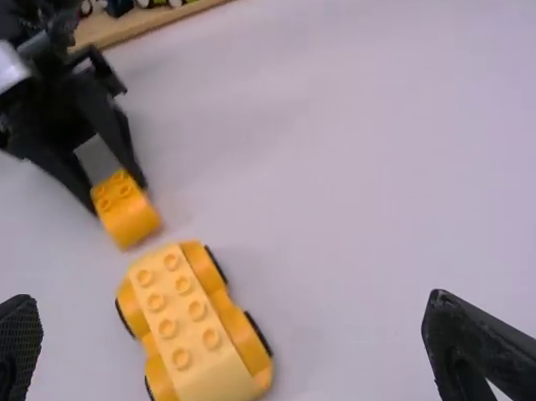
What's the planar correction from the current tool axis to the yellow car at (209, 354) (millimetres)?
left 9 millimetres, down 84 millimetres
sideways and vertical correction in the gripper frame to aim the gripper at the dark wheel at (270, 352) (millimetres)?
right 21 millimetres, down 104 millimetres
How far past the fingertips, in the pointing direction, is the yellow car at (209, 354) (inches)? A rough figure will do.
2 inches
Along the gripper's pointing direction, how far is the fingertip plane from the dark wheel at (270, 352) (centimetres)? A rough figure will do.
7 centimetres
